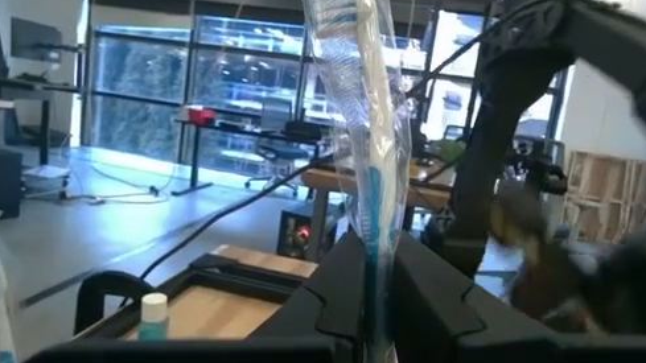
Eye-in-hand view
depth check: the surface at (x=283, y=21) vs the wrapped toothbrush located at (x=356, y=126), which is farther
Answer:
The farther one is the surface at (x=283, y=21).
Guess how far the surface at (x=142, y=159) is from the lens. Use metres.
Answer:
Maybe 5.151 metres.
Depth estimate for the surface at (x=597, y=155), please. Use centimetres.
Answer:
Its depth is about 390.4 centimetres.
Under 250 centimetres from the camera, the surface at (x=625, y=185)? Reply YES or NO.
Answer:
NO
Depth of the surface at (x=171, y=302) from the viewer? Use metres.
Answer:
I'd estimate 0.604 metres.
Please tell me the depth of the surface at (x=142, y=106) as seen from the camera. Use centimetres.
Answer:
That's 516.5 centimetres.
